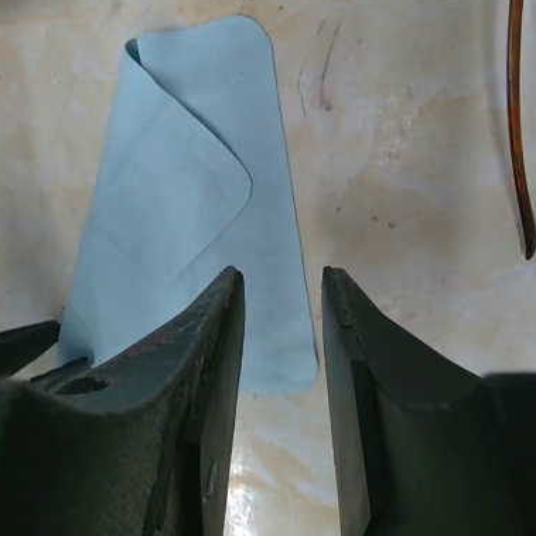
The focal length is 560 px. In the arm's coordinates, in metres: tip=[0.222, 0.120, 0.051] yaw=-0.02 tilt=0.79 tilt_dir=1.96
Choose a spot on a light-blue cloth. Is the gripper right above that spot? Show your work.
Light-blue cloth: pixel (194, 195)
Going straight down, the gripper lands at: (333, 242)
Error right in the picture ~ -0.053 m
Error up in the picture ~ 0.012 m
Picture right, in the arm's axes = (cos(yaw), sin(yaw)) = (cos(-0.02), sin(-0.02)) = (1.000, -0.020)
Picture up, in the arm's axes = (-sin(yaw), cos(yaw)) = (0.020, 1.000)
Move = error right * picture right + error up * picture up = -0.053 * (1.000, -0.020) + 0.012 * (0.020, 1.000) = (-0.053, 0.013) m
Target = tip + move = (0.222, 0.120) + (-0.053, 0.013) = (0.169, 0.133) m
Distance to move = sqrt((-0.053)**2 + 0.013**2) = 0.055 m
Lined up (within 0.02 m)? 0.055 >= 0.02, so no
